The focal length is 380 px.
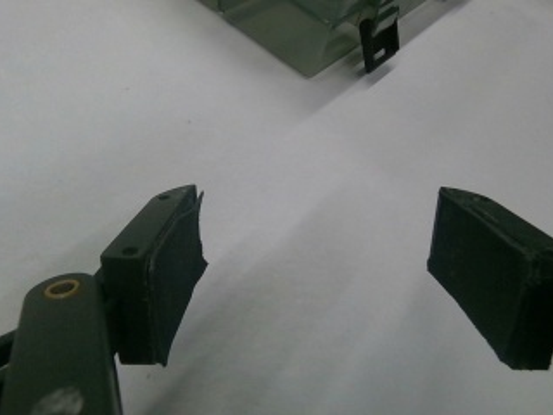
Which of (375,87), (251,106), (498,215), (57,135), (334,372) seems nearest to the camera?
(498,215)

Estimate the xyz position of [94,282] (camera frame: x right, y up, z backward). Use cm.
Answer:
(-3.3, -1.4, -6.9)

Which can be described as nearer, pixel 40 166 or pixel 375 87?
pixel 40 166

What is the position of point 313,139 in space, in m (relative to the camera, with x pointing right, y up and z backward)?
(0.017, 0.031, -0.169)

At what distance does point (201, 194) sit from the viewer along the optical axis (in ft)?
0.471

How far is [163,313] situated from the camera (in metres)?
0.074

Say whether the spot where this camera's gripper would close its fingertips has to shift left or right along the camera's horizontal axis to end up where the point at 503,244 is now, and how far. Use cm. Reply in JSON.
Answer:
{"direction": "right", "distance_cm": 3.4}

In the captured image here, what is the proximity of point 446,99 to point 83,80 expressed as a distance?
17.9 cm

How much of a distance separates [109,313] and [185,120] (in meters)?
0.111

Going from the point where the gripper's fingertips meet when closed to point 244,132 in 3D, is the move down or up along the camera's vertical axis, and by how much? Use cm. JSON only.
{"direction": "up", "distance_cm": 3.5}

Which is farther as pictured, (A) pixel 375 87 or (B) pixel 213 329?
(A) pixel 375 87

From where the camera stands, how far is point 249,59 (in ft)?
0.617

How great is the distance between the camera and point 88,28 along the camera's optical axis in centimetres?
18.0

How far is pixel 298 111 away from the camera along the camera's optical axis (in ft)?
0.576

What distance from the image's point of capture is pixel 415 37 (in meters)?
0.225

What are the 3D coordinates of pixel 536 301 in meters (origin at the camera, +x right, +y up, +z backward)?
(0.048, -0.017, -0.068)

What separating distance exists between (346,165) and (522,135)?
0.106m

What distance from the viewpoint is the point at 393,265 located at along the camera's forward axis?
0.469 feet

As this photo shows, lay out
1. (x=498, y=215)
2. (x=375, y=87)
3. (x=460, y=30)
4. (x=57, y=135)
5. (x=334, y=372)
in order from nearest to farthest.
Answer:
(x=498, y=215), (x=334, y=372), (x=57, y=135), (x=375, y=87), (x=460, y=30)

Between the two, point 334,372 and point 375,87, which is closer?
point 334,372

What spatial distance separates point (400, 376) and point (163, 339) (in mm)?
85

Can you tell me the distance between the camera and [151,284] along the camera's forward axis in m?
0.068

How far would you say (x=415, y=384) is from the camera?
4.79 inches

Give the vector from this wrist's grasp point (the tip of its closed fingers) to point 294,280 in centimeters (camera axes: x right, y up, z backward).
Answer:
(-0.4, -2.4, -2.1)

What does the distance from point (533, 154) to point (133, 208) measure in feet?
0.630

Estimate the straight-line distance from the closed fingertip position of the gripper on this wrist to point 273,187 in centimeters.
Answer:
4.3

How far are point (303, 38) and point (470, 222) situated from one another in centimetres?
12.4
